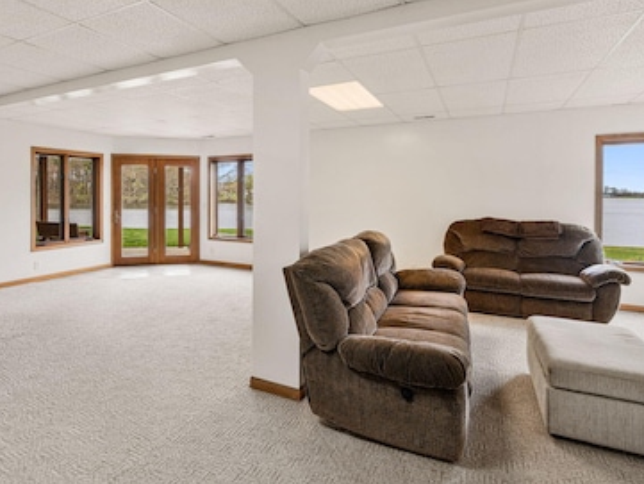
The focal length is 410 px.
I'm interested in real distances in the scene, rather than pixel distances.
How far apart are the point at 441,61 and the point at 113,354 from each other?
3661mm

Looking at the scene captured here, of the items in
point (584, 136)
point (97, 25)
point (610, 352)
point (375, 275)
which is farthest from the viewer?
point (584, 136)

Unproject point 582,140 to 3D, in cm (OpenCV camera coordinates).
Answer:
(317, -133, 554)

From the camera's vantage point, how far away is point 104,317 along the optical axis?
14.5 feet

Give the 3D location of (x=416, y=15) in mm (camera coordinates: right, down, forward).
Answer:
(516, -1307, 2299)

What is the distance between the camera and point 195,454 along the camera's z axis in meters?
2.21

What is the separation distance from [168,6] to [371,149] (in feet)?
15.4

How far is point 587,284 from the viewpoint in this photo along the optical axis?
15.6 ft

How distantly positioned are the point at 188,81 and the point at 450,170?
13.3 feet

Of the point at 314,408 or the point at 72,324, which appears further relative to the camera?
the point at 72,324

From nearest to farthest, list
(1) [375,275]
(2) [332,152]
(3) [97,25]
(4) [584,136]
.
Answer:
(3) [97,25]
(1) [375,275]
(4) [584,136]
(2) [332,152]

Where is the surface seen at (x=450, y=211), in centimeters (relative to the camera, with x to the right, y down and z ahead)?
(176, -50, 623)

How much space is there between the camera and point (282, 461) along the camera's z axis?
7.31 ft

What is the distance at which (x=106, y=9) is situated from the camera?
6.95 feet

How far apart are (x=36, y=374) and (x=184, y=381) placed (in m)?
1.15

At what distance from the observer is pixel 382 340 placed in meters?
2.41

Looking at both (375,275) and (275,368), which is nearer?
(275,368)

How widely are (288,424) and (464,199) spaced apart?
14.8 feet

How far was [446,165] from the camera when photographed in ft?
20.2

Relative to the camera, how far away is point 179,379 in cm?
304

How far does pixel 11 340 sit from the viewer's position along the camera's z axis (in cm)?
357

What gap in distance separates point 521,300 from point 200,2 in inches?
177

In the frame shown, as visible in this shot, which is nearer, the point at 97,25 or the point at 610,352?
the point at 97,25
